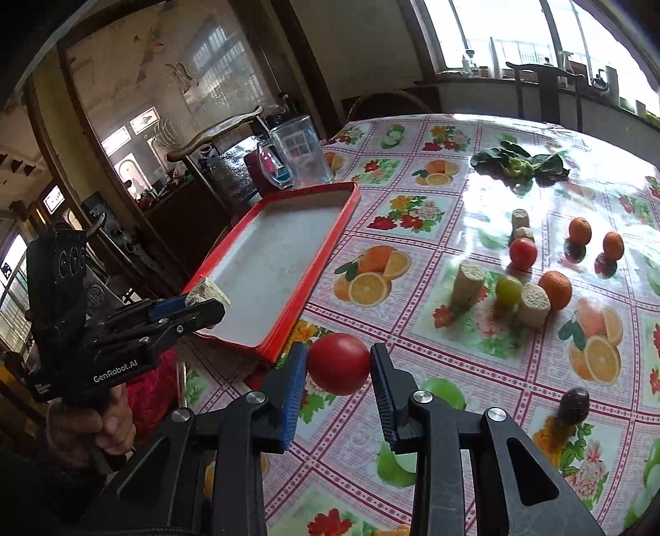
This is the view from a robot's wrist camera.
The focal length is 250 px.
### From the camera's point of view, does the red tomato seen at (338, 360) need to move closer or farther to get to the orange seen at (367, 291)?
Farther

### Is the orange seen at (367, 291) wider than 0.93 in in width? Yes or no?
Yes

